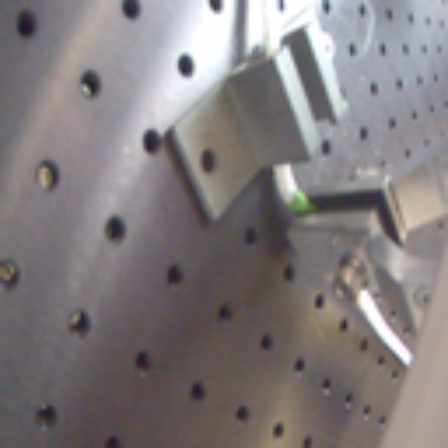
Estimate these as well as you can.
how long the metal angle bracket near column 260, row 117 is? I make the metal angle bracket near column 260, row 117 about 1.7 inches.
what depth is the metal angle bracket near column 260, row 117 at I'd say 5.1 inches.
